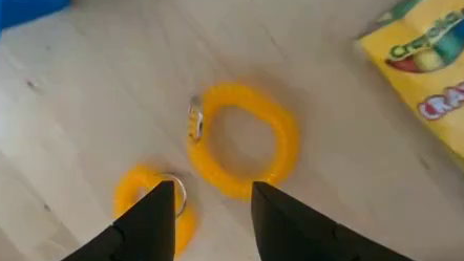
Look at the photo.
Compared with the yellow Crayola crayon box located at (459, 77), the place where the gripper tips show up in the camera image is lower.
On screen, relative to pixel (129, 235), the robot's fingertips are higher.
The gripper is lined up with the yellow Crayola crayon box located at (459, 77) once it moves 3.0 inches to the right and 1.4 inches up.
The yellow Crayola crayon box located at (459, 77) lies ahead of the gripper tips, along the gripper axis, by 0.5 inches.
